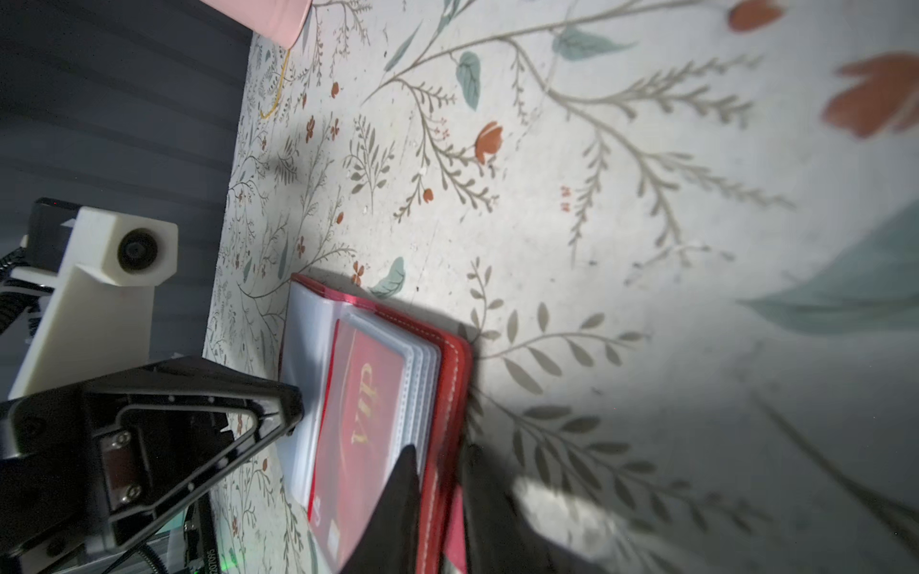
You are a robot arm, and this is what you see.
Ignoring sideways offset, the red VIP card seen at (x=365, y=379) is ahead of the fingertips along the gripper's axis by 0.8 in.
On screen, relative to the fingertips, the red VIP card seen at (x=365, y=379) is higher.
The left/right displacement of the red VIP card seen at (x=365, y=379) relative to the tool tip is 1.1 in to the left.
